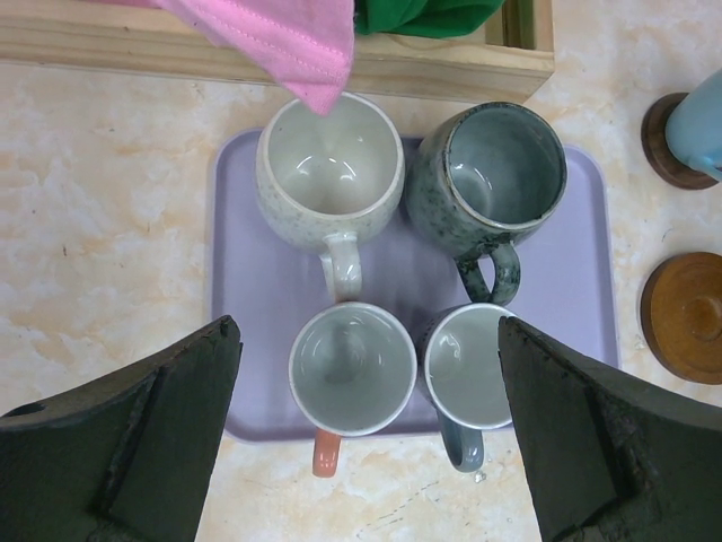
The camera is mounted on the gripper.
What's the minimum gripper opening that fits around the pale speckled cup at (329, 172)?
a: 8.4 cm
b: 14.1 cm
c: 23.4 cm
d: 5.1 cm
a
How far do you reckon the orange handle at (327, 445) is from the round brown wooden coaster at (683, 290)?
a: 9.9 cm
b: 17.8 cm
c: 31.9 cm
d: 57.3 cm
c
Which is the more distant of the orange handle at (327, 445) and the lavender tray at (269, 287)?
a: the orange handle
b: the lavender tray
b
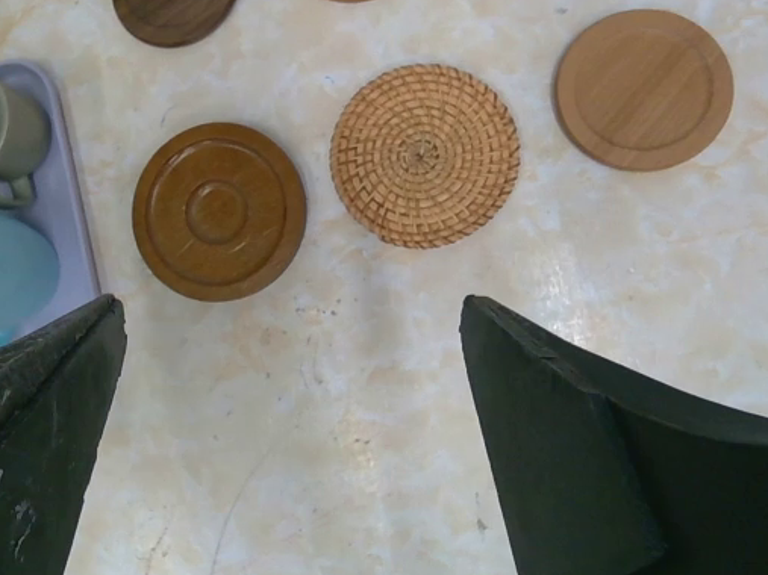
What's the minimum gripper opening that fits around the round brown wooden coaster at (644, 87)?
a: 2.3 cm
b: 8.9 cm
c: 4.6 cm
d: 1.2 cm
b
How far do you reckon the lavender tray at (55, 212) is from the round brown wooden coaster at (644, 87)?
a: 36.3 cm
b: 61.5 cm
a
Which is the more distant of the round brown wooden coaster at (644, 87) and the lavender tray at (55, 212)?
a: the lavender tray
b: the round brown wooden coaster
a
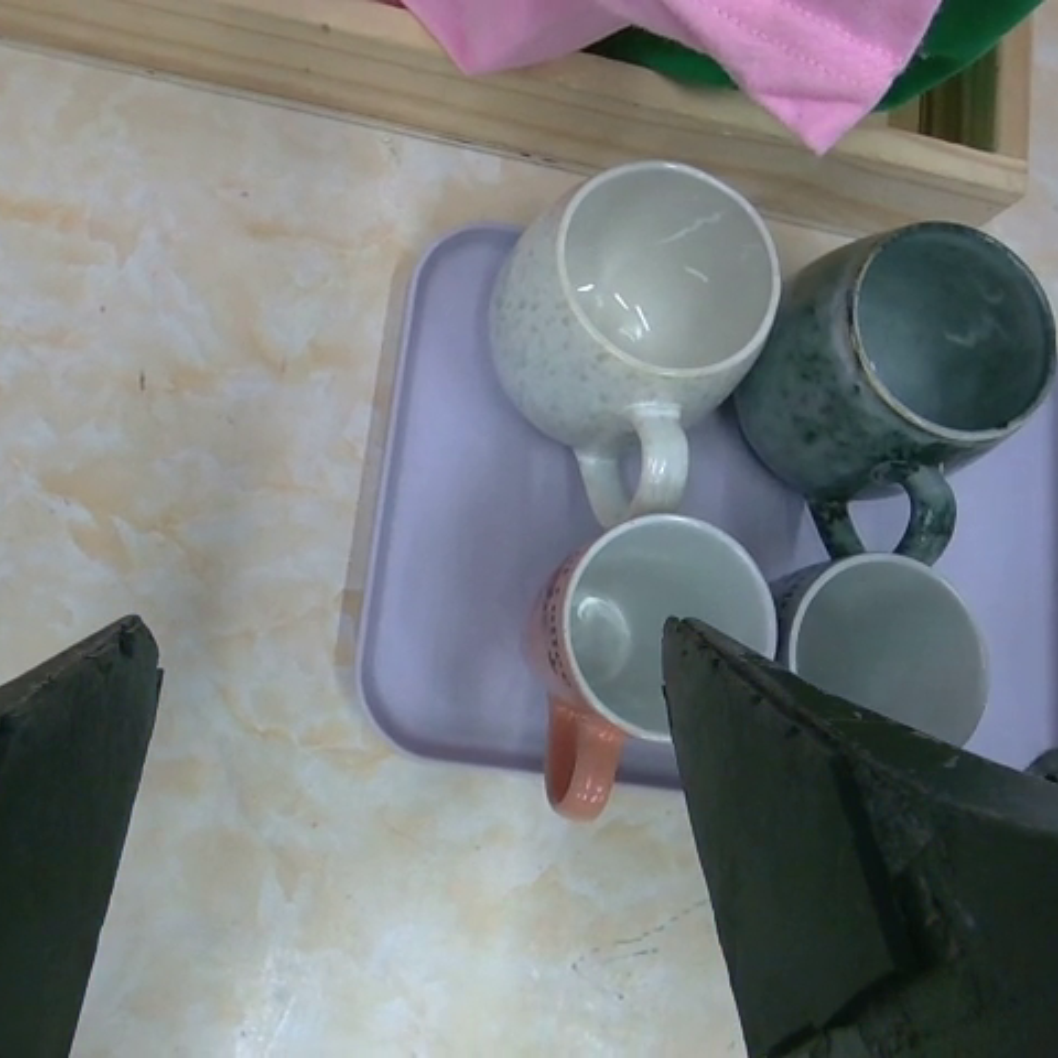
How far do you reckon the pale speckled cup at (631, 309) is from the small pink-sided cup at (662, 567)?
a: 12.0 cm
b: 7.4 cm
a
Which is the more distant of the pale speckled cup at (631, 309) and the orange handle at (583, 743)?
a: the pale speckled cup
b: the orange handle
a
